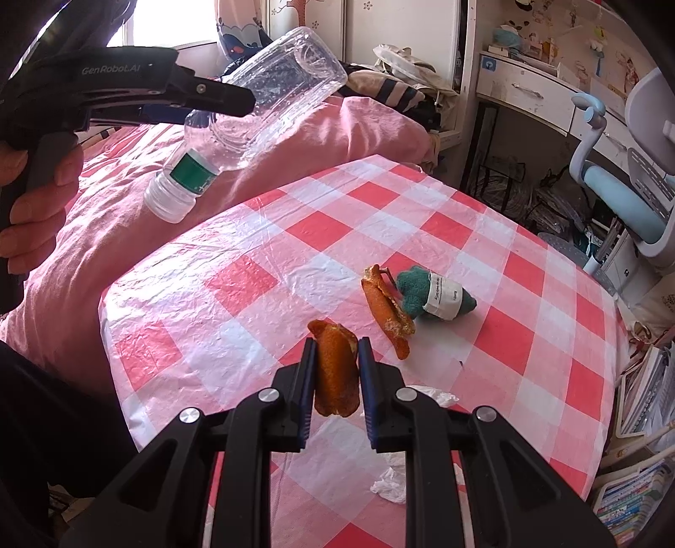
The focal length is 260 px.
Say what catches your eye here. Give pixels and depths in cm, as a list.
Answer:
- white label (435, 293): 19.6 cm

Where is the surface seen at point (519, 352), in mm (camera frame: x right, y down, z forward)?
(163, 62, 185)

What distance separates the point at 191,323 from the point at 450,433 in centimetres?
21.0

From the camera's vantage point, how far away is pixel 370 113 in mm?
513

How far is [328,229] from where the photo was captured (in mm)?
290

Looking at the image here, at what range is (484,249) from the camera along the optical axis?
0.277 m

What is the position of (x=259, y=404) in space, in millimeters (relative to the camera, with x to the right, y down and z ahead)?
(-24, 37, 71)

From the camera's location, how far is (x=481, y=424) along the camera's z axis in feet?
0.194

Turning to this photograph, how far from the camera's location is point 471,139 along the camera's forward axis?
956mm

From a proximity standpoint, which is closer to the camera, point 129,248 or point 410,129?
point 129,248

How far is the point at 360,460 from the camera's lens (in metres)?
0.135

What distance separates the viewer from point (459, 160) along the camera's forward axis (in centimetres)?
101.2

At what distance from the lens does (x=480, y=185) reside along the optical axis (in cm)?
112.6

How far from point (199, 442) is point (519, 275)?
0.322 meters

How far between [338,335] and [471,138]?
1.241 metres

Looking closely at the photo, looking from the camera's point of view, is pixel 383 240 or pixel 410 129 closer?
pixel 383 240

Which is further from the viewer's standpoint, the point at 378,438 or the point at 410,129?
the point at 410,129

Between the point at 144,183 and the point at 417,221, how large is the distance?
0.390 metres
